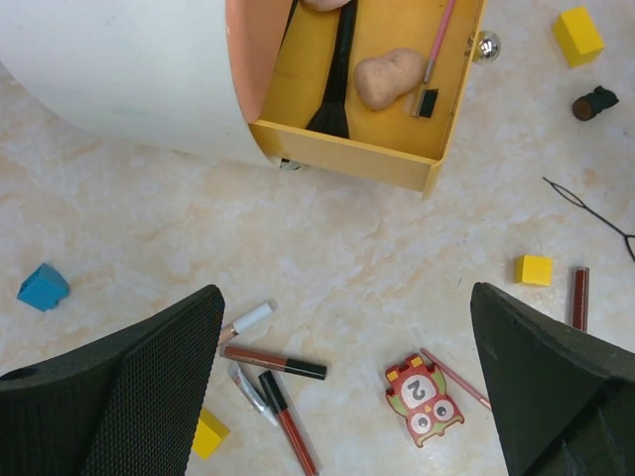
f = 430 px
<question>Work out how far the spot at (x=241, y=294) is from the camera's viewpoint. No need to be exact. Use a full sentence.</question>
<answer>In this image, the depth of the spot at (x=241, y=294) is roughly 43 centimeters.</answer>
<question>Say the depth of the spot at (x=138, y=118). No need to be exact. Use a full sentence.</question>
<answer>The depth of the spot at (x=138, y=118) is 30 centimeters.</answer>
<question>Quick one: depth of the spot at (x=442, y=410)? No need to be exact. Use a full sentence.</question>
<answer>From the lens, the spot at (x=442, y=410) is about 37 centimeters away.</answer>
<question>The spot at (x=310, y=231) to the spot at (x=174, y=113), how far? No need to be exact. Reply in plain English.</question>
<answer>Straight-line distance, the spot at (x=310, y=231) to the spot at (x=174, y=113): 19 centimeters.</answer>
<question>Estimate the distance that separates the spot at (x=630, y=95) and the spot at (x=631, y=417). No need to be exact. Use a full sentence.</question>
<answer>The distance of the spot at (x=630, y=95) from the spot at (x=631, y=417) is about 47 centimeters.</answer>
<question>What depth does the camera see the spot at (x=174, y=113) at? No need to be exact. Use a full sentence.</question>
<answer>Measured from the camera, the spot at (x=174, y=113) is 28 centimeters away.</answer>
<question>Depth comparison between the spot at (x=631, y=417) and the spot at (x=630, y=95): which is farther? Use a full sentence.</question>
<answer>Of the spot at (x=631, y=417) and the spot at (x=630, y=95), the one sitting further away is the spot at (x=630, y=95).</answer>
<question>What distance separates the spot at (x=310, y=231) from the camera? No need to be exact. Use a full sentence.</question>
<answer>From the viewpoint of this photo, the spot at (x=310, y=231) is 43 centimeters away.</answer>
